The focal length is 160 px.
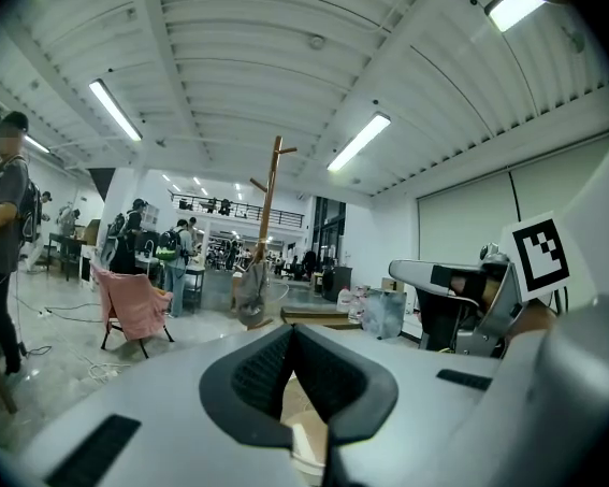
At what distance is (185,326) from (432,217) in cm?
486.8

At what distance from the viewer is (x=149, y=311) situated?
110.4 centimetres

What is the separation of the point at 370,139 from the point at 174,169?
3908 mm

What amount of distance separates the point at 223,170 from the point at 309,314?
12.053 ft

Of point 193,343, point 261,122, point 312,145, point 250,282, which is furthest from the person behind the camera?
point 312,145

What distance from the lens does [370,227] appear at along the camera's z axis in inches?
165.04

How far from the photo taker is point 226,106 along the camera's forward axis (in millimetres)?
1699

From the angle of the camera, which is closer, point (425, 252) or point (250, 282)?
point (250, 282)

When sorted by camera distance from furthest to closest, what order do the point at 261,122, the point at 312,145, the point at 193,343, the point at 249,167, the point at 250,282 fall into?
the point at 249,167, the point at 312,145, the point at 261,122, the point at 193,343, the point at 250,282

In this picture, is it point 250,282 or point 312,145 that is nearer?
point 250,282

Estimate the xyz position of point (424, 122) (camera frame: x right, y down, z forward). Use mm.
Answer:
(1646, -1635, 1629)

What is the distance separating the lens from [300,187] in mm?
3674

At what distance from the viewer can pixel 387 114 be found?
1688 millimetres

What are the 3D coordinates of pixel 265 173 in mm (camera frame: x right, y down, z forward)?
(-858, -1584, 3433)

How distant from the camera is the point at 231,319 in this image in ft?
8.763

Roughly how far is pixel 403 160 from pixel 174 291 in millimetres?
4573

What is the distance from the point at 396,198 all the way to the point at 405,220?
601 millimetres

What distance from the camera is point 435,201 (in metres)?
2.782

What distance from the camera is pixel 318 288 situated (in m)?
5.240

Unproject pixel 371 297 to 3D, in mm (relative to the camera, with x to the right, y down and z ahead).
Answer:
(1318, 1051, 3003)

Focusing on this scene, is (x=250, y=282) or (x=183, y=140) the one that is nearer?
(x=250, y=282)

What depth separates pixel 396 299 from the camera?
275.4 cm

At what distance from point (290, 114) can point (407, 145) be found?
187.6 centimetres
